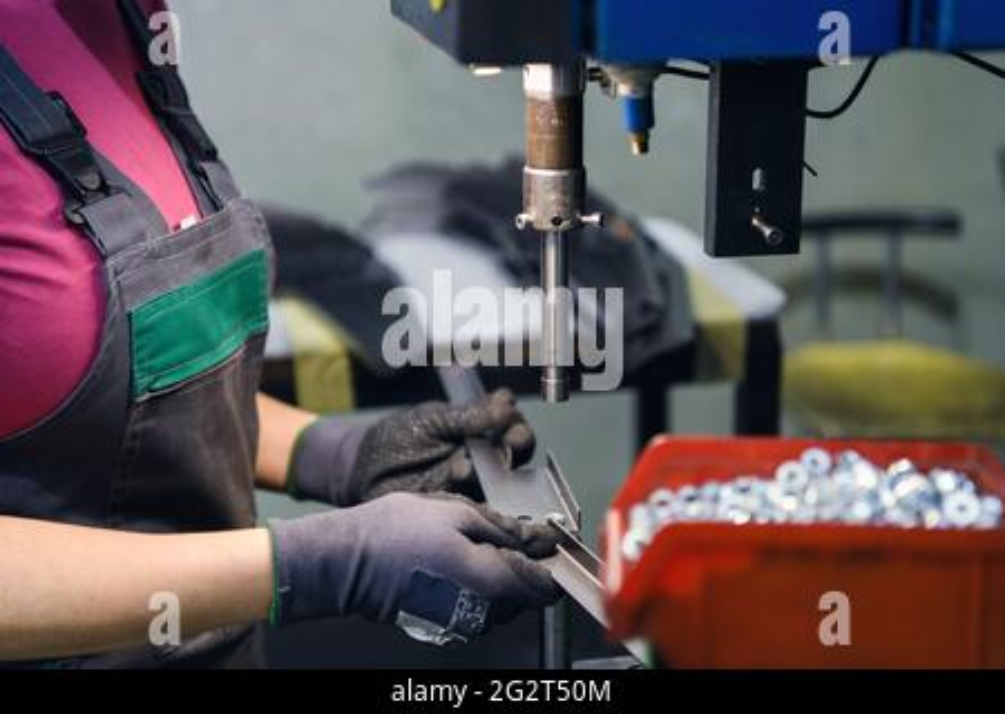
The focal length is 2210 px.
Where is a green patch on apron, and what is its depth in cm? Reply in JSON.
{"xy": [197, 324], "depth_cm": 174.6}
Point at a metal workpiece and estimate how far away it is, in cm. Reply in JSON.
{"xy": [537, 507], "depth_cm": 174.0}
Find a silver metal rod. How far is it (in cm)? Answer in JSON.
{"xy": [554, 317], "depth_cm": 156.9}
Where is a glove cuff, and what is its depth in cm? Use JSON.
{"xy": [302, 574], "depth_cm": 168.4}
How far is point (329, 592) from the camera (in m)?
1.69
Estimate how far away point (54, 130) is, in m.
1.64
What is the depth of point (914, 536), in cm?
134.1
